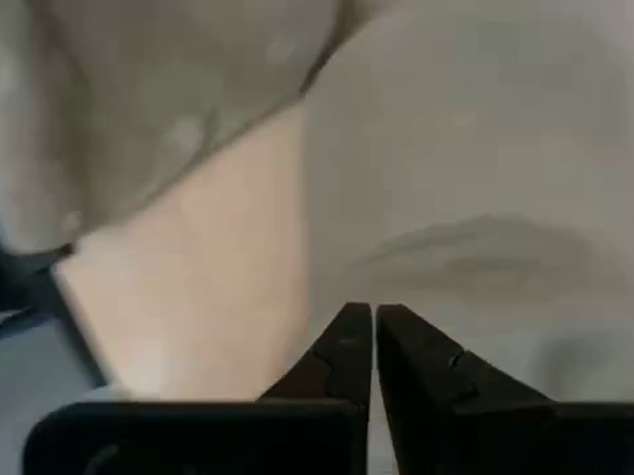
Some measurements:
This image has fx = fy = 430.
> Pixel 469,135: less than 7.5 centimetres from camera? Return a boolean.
False
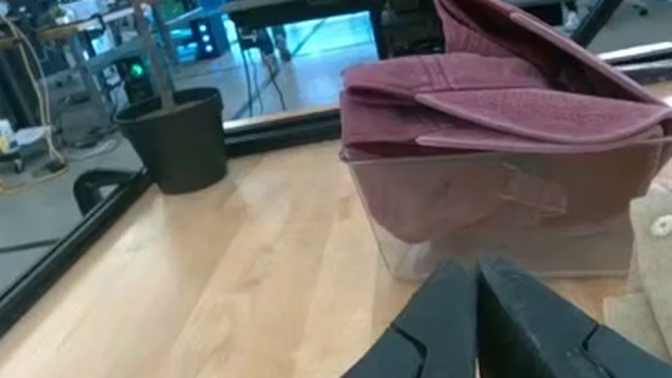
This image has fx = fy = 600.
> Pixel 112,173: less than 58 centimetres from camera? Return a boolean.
False
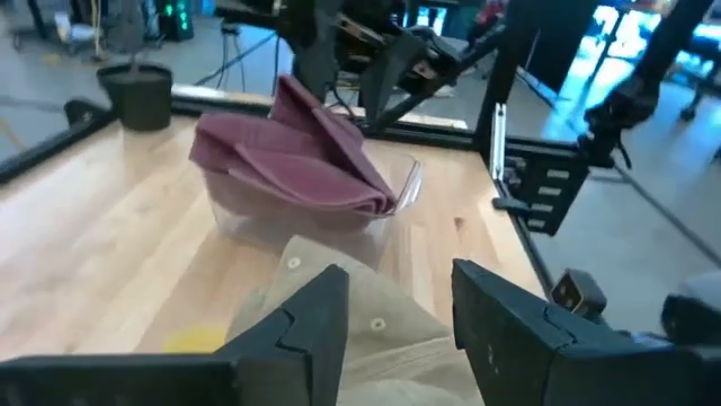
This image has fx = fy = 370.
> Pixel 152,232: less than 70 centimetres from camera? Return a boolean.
True
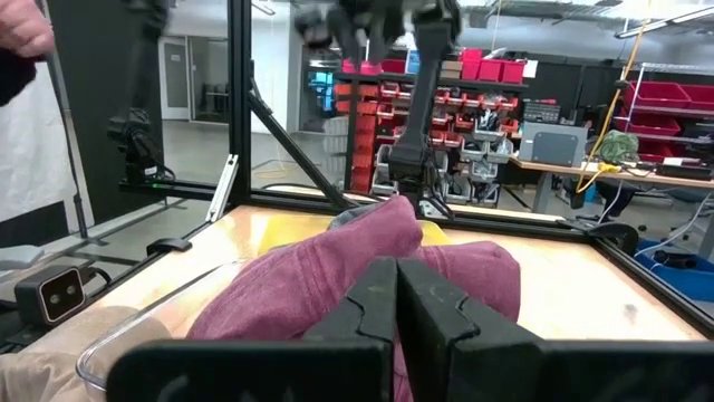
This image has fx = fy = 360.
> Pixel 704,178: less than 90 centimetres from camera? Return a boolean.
False
